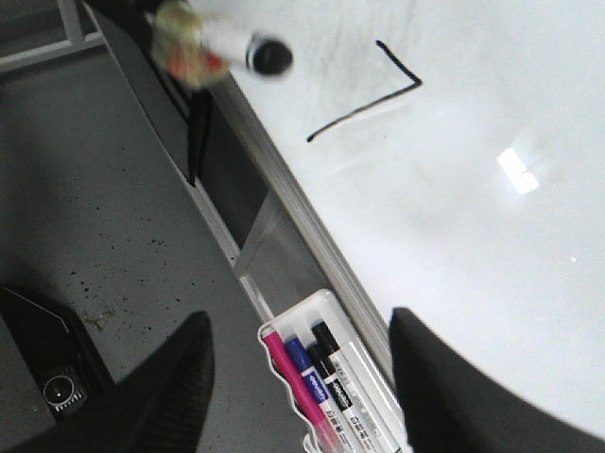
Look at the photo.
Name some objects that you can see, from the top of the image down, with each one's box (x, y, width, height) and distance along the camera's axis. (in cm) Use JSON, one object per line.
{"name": "black marker", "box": [199, 19, 94, 57], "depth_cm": 17.4}
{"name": "white plastic tray", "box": [258, 290, 154, 163], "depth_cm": 45.3}
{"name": "pink marker", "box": [262, 327, 82, 126], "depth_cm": 43.5}
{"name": "blue marker", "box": [285, 337, 78, 116], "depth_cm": 43.9}
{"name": "black marker", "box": [307, 344, 71, 109], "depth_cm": 44.1}

